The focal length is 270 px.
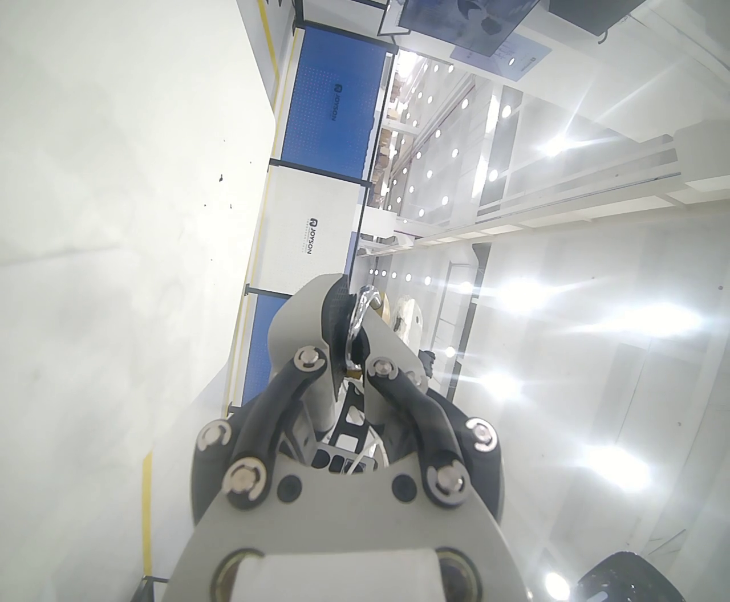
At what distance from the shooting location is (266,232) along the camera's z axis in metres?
3.134

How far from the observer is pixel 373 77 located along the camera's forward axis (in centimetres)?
295.5

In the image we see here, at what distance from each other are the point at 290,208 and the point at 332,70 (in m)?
1.583

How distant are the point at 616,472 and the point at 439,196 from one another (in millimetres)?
5368

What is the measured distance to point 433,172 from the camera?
20.537 ft

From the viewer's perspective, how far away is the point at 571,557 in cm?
251.7

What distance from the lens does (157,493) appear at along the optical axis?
1.784 metres

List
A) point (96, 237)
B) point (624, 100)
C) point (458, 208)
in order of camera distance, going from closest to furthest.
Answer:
point (96, 237), point (624, 100), point (458, 208)

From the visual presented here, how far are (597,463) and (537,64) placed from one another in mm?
4082

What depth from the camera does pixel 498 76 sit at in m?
2.949

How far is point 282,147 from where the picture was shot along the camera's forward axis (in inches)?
117.76

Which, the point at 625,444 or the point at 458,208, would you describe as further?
the point at 458,208

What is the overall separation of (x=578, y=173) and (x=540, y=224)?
0.693 m

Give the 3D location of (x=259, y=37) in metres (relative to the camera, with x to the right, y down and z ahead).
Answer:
(-0.760, -2.099, 2.038)

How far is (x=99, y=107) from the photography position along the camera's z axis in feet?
0.562

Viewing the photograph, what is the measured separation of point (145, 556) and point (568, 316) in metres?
4.367

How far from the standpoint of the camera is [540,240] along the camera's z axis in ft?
11.479

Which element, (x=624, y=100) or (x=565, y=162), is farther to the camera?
(x=565, y=162)

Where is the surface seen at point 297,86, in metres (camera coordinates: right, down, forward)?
(-0.627, -2.352, 2.899)

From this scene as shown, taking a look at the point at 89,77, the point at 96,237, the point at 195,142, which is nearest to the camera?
the point at 89,77

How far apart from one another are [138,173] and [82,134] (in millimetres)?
65

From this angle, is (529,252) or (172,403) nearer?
(172,403)

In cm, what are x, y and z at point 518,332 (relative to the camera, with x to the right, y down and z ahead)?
(221.1, 43.4, 362.8)
